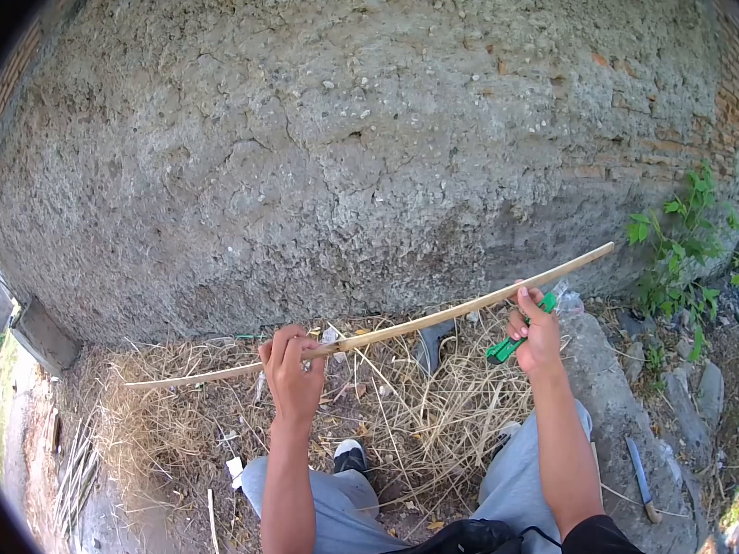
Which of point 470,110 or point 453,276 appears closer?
point 470,110

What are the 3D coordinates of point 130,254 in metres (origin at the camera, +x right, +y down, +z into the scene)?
(-0.833, -0.079, 0.745)

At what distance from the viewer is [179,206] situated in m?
0.670

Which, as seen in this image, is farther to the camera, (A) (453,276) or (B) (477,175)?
(A) (453,276)

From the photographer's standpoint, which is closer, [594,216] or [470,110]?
[470,110]

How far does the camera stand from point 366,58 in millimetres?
467

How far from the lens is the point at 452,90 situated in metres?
0.523

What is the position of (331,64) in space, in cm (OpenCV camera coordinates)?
(-8.7, -43.8, 47.7)

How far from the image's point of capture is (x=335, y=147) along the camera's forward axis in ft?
2.008

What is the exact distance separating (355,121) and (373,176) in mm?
147

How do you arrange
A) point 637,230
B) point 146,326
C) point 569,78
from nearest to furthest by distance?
point 569,78, point 637,230, point 146,326

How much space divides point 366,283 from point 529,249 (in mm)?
552

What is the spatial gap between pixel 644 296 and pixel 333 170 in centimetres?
151.9

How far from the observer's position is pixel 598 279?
38.66 inches

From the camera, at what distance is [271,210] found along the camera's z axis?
720 millimetres

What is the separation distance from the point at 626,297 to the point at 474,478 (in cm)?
125.4

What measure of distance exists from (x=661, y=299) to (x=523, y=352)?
134.6 centimetres

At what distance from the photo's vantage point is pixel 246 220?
73.1 centimetres

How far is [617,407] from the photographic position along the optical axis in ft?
1.791

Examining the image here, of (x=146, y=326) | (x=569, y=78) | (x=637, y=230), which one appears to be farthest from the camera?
(x=146, y=326)

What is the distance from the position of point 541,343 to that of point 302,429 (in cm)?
33.7

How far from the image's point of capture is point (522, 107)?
540 mm

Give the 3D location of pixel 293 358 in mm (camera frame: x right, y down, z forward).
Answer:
(-94, 100, 337)
